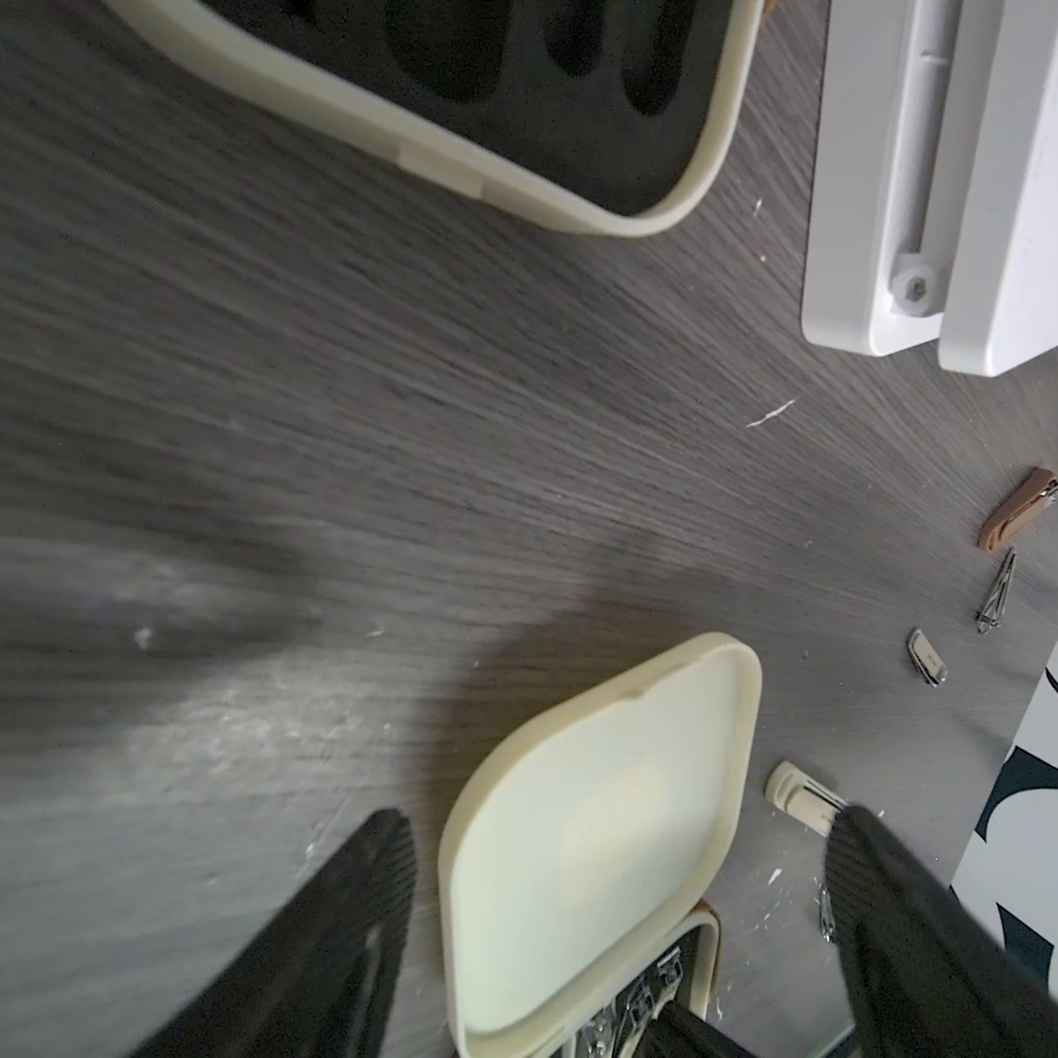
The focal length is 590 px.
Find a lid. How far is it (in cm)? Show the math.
Position in the image: (590, 828)
Opposite edges: (447, 981), (759, 668)
Size in pixels = √((759 - 447)² + (981 - 668)²) = 442 px
Real size ≈ 11.2 cm
Depth = focal length × real size / size in pixels = 590 × 11.2 / 442 = 15.0 cm
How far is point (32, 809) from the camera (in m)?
0.089
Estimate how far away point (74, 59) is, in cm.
7.0
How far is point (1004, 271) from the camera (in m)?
0.136
